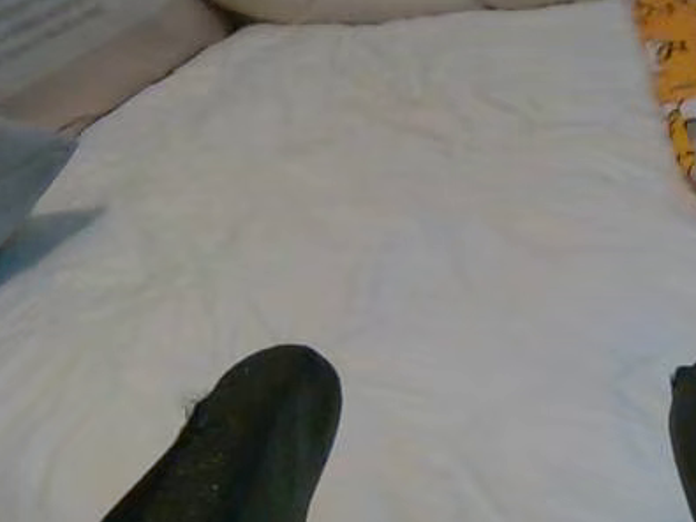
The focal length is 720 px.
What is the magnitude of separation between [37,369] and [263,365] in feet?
1.54

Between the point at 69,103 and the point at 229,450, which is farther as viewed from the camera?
the point at 69,103

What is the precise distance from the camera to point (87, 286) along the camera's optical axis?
1.996 ft

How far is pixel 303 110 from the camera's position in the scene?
0.91m

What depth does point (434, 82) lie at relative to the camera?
0.94 metres

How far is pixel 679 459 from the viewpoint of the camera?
9.4 centimetres

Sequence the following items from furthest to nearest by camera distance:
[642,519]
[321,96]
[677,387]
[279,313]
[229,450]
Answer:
[321,96], [279,313], [642,519], [677,387], [229,450]

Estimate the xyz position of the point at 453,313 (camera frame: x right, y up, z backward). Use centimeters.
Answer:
(7.5, -3.7, -50.2)

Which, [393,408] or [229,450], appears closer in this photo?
[229,450]

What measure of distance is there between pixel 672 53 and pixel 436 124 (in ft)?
1.08

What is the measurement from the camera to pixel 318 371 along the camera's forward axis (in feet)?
0.32

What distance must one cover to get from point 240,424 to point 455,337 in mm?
410

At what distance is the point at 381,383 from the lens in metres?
0.45

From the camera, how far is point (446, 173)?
70.1 cm

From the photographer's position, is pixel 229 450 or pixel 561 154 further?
pixel 561 154

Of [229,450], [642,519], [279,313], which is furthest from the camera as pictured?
[279,313]

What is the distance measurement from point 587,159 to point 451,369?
327 mm

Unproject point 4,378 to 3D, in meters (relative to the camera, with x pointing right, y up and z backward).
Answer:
(-0.230, -0.081, -0.514)

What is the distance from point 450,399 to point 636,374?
0.12 m

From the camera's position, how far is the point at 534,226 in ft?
1.94

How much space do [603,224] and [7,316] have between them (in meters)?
0.47

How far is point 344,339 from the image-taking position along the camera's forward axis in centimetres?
49.7

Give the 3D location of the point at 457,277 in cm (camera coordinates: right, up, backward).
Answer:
(8.4, -1.3, -54.2)
